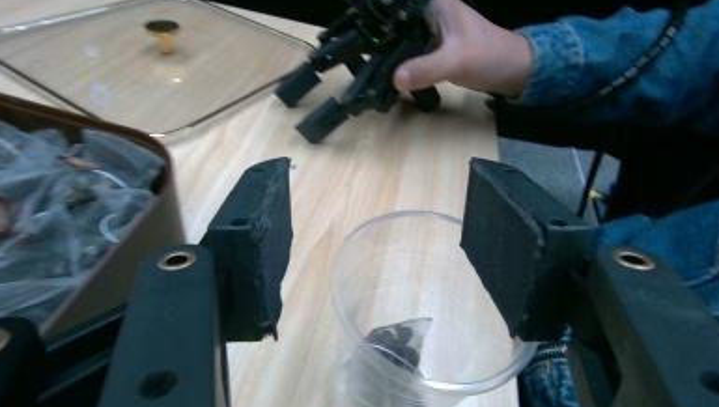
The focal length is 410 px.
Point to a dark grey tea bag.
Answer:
[398, 342]

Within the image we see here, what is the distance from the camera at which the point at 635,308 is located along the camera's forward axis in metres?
0.061

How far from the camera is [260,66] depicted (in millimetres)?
424

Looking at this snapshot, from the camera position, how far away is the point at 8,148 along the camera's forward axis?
0.682ft

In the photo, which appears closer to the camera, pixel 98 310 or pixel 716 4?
pixel 98 310

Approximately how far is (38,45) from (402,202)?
1.260 feet

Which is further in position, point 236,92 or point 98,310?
point 236,92

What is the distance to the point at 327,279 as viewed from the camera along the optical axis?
0.245 m

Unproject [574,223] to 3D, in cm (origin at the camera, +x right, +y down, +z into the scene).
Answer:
(4.1, 0.4, 7.8)

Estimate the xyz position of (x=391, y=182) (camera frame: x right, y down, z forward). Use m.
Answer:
(0.025, -0.017, 0.322)

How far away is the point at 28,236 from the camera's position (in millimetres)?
180

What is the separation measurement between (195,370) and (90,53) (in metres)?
0.447

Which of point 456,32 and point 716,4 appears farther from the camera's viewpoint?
point 716,4

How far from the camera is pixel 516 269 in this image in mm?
87

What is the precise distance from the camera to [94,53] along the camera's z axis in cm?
38.9

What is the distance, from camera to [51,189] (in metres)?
0.190

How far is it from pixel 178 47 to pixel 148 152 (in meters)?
0.268

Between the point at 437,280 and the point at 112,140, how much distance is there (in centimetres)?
18.3

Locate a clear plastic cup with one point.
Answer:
(422, 305)
